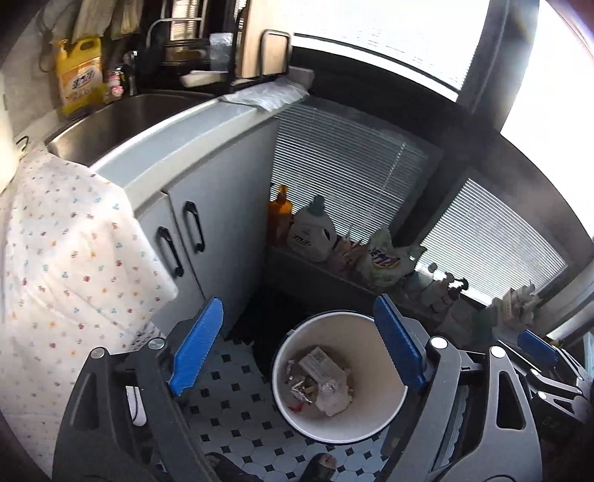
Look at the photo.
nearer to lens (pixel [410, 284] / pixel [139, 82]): Pixel [139, 82].
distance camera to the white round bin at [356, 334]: 41.8 cm.
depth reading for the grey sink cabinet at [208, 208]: 38.4 cm.
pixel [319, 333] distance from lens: 43.5 cm.
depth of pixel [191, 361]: 7.2 cm.
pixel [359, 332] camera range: 40.9 cm.
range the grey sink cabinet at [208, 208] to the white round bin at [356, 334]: 37.3 cm.
